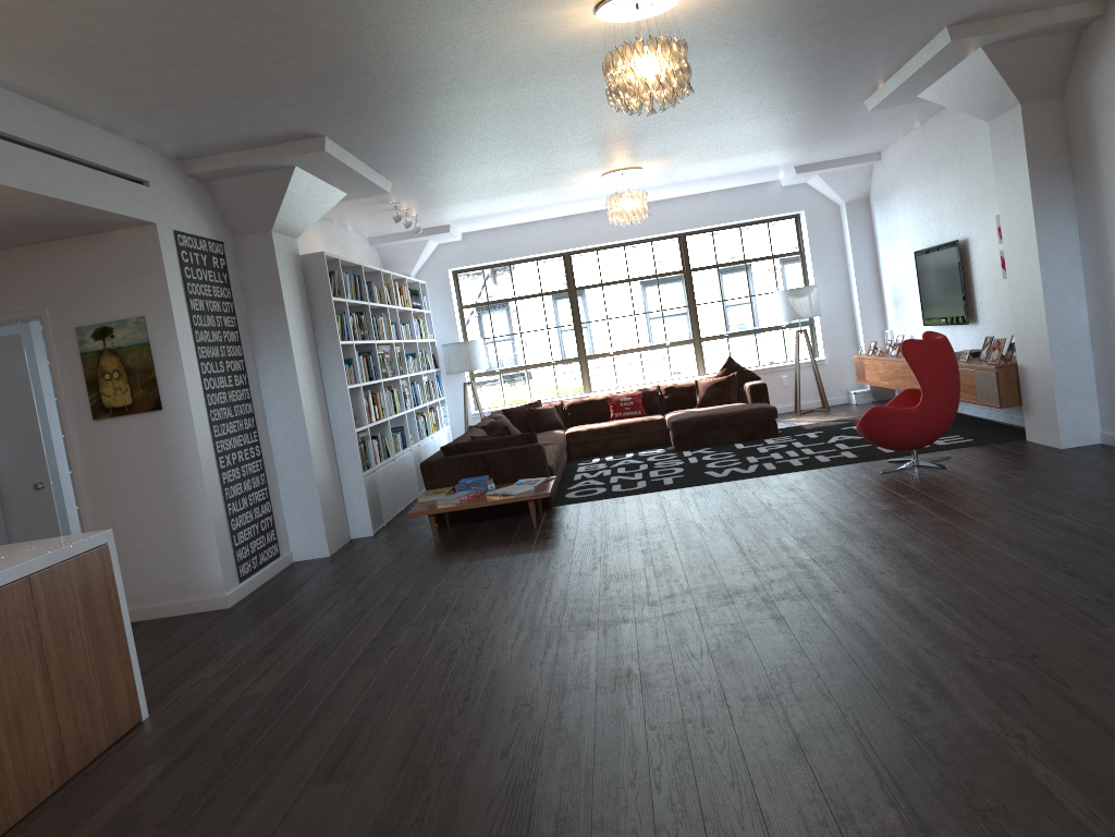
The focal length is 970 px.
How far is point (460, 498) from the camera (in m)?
7.561
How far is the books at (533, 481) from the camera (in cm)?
787.6
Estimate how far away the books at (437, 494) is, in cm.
793.5
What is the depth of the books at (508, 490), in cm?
754.3
